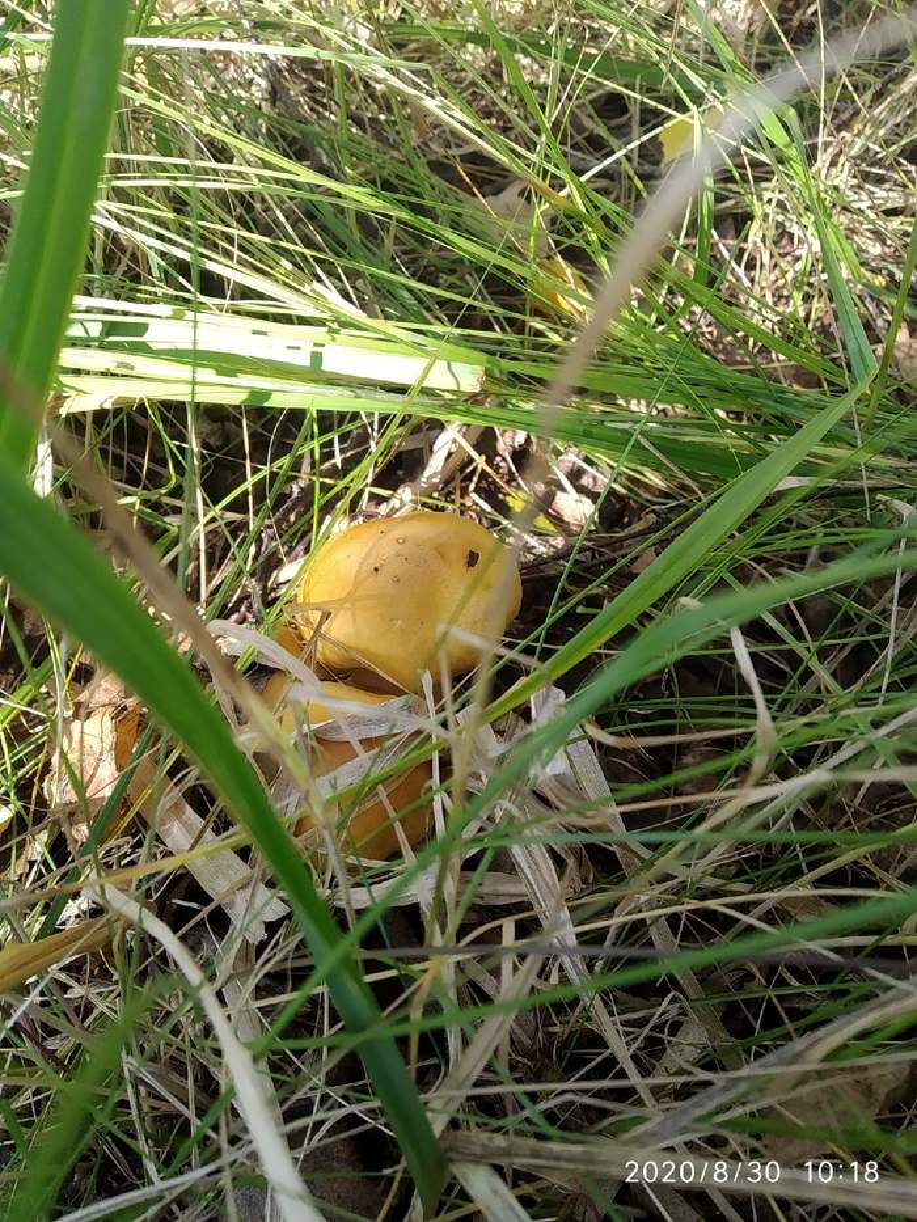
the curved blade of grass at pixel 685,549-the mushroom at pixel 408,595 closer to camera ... The curved blade of grass
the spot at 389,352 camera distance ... 14.4 inches
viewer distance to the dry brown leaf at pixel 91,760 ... 13.8 inches
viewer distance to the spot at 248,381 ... 14.3 inches
